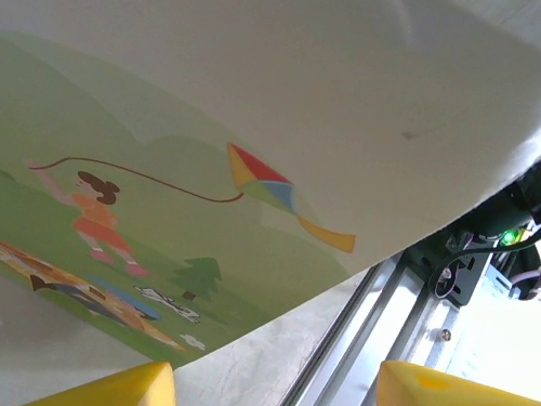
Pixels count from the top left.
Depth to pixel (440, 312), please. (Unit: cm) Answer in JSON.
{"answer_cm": 35.6}
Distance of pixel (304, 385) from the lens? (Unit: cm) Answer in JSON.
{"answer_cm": 28.6}
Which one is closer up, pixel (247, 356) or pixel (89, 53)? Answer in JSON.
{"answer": "pixel (89, 53)"}
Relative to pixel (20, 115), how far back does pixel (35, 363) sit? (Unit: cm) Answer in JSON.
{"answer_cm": 14.0}
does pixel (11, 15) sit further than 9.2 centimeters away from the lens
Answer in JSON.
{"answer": false}
